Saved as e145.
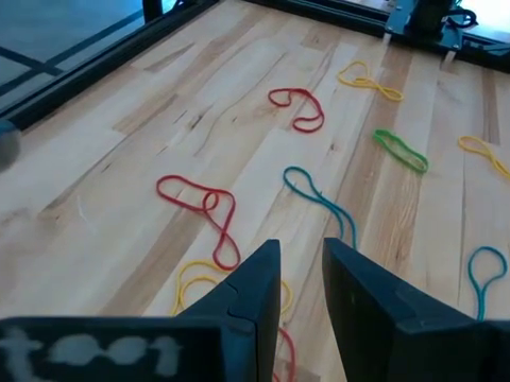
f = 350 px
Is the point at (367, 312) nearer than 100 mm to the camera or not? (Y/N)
Y
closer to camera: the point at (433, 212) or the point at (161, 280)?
the point at (161, 280)
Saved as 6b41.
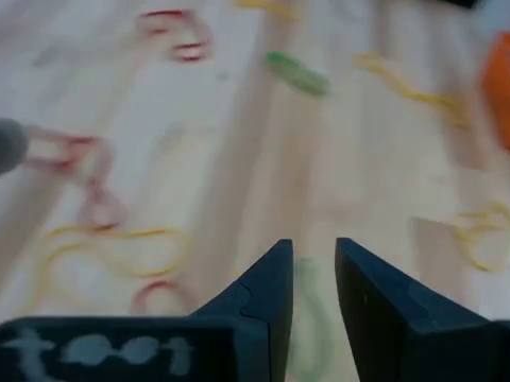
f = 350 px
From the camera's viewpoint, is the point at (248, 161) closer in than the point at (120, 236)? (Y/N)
N
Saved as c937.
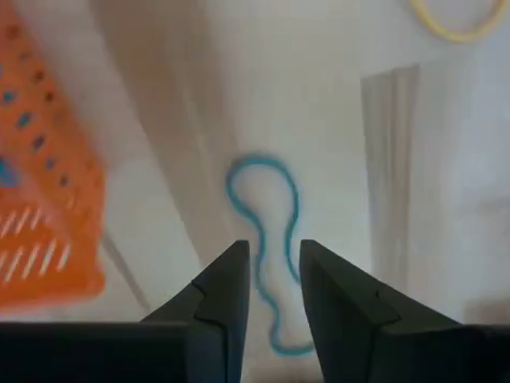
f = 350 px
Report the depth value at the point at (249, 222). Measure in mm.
about 169 mm
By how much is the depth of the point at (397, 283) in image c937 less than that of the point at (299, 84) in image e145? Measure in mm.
268 mm
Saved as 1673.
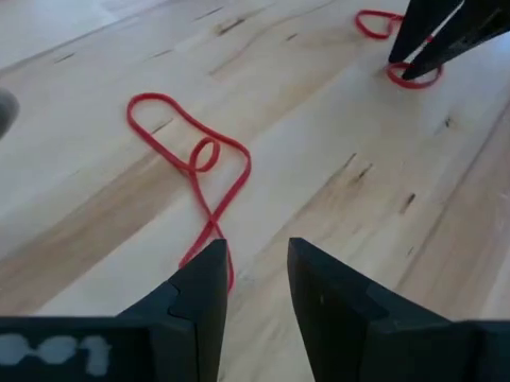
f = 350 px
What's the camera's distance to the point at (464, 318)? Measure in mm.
about 151 mm
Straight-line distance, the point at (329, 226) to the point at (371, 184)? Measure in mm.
about 37 mm
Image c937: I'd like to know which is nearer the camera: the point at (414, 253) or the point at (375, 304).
the point at (375, 304)
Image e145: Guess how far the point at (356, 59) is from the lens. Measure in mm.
about 527 mm
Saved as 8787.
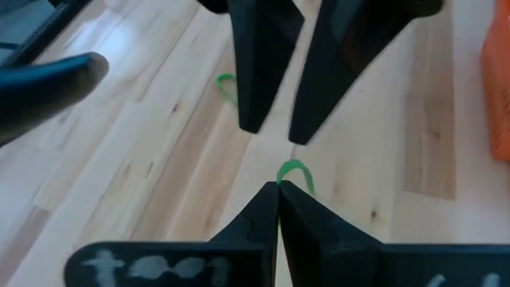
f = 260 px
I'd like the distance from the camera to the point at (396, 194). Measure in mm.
about 208 mm
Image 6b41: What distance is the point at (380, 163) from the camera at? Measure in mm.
about 309 mm
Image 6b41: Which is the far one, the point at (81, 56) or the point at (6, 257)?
the point at (81, 56)
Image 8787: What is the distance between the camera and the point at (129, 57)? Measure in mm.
about 376 mm
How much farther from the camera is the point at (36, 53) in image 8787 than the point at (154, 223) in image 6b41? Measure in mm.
180 mm
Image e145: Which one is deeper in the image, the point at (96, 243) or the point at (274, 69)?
the point at (274, 69)
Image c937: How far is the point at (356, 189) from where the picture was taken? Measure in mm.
about 163 mm
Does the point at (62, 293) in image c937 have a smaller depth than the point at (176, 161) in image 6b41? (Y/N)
Y
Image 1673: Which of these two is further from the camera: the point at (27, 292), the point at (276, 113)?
the point at (276, 113)
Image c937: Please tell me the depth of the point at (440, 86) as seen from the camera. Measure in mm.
about 140 mm
